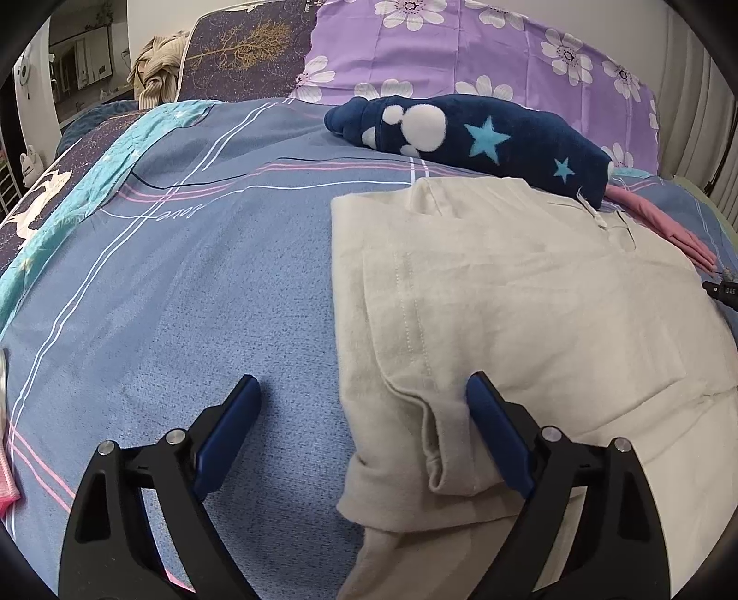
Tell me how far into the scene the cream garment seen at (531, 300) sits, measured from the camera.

12.9 centimeters

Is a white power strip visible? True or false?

False

